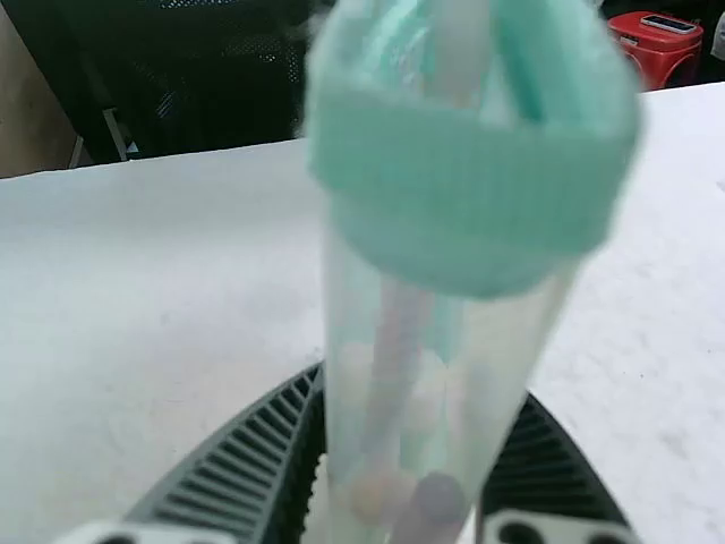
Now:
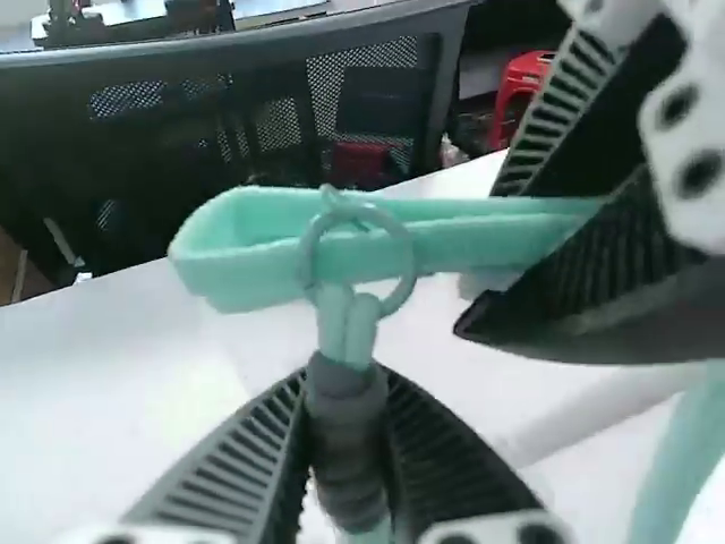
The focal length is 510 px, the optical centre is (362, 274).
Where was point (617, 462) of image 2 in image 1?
[701, 455]
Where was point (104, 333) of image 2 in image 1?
[147, 214]
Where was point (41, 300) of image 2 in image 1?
[86, 170]
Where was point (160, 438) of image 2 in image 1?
[191, 330]
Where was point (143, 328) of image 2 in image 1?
[188, 216]
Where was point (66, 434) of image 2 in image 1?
[93, 308]
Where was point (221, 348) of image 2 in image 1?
[267, 251]
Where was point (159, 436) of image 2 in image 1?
[190, 328]
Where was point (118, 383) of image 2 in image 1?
[154, 267]
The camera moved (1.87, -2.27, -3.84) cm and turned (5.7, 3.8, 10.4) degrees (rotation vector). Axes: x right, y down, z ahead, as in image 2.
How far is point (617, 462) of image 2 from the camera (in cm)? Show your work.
In image 1: (701, 455)
Lens distortion: small
Without the rotation = (701, 455) rotated by (-5.7, -3.8, -10.4) degrees = (696, 443)
Parallax in x = 696 − 617 = 79 px
Pixels from centre = 696 − 362 = 334 px
Depth = (focal length × move right − pixels from centre × move ahead) / parallax = (510 × 1.87 − 334 × (-3.84)) / 79 = (953.7 − (-1282.56)) / 79 = 2236.26 / 79 = 28.3 cm
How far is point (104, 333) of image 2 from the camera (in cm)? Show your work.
In image 1: (147, 214)
Lens distortion: small
Without the rotation = (147, 214) rotated by (-5.7, -3.8, -10.4) degrees = (104, 308)
Parallax in y = 308 − 333 = -25 px
Pixels from centre = 308 − 274 = 34 px
Depth = (focal length × move down − pixels from centre × move ahead) / parallax = (510 × (-2.27) − 34 × (-3.84)) / (-25) = (-1157.7 − (-130.56)) / (-25) = -1027.14 / (-25) = 41.1 cm
